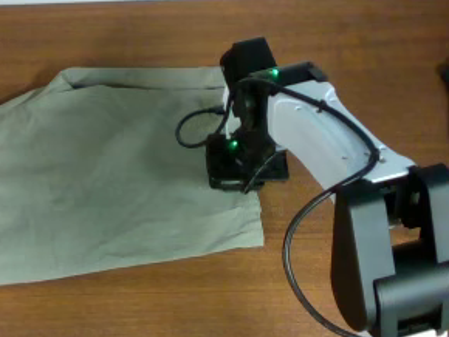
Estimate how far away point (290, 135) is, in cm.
69.1
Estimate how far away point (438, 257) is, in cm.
56.0
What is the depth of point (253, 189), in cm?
91.0
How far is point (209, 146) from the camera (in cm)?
89.5
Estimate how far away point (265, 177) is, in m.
0.890
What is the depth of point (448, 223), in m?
0.557
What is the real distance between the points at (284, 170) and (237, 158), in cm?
7.4
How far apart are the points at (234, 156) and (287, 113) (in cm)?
18.6
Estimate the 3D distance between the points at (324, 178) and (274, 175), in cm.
25.3
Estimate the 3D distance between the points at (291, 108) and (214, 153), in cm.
21.9
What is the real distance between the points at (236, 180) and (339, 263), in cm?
30.6
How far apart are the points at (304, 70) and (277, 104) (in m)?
0.064
